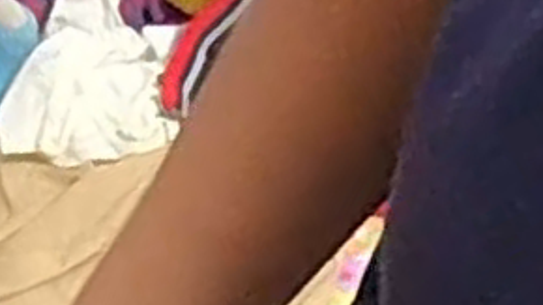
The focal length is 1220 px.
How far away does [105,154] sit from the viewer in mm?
1219

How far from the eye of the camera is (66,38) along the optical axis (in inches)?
51.65

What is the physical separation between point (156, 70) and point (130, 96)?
0.044 metres

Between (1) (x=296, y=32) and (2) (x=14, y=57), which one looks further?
(2) (x=14, y=57)

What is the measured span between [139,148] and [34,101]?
132 millimetres

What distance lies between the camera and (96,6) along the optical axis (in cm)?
133.7

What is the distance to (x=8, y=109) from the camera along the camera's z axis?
1272 millimetres

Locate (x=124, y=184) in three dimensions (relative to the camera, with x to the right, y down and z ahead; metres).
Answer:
(-0.147, 0.032, 1.209)

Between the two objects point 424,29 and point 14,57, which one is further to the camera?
point 14,57

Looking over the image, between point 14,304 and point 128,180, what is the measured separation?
170 mm

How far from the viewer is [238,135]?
0.331 meters

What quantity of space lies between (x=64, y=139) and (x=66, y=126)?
1.6 cm

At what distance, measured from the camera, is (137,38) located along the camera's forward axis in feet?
4.348

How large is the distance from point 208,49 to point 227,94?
0.977 meters

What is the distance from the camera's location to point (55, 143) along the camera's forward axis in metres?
1.226

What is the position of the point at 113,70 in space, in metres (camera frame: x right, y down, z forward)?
(-0.168, -0.088, 1.282)

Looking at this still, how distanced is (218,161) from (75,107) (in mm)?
940

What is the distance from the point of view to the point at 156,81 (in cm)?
127.5

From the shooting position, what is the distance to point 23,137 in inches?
48.89

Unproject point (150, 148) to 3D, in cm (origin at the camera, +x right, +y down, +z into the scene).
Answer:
(-12.2, -0.4, 122.5)
